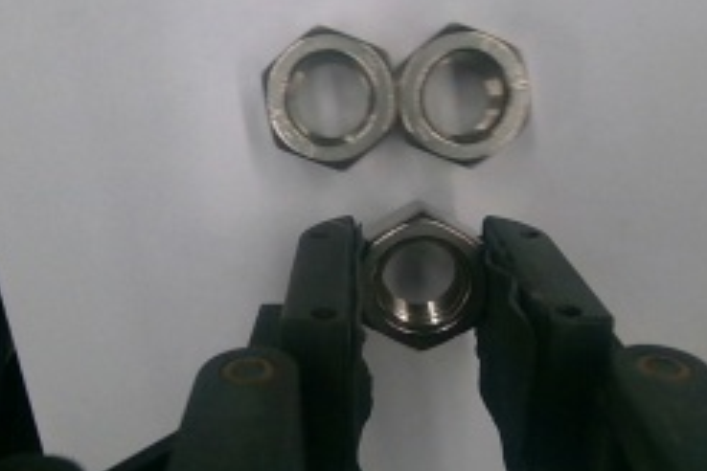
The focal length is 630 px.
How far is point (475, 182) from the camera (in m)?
0.115
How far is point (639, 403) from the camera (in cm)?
6.4
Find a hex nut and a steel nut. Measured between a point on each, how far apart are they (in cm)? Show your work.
Hex nut: at (423, 320), depth ~ 9.7 cm
Steel nut: at (323, 50), depth ~ 10.2 cm
Difference across the image ~ 4.6 cm
Depth difference = 10.2 - 9.7 = 0.5 cm
Straight-line distance = sqrt(difference across the image**2 + depth difference**2) = sqrt(4.6**2 + 0.5**2) = 4.6 cm
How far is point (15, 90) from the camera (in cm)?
11.1
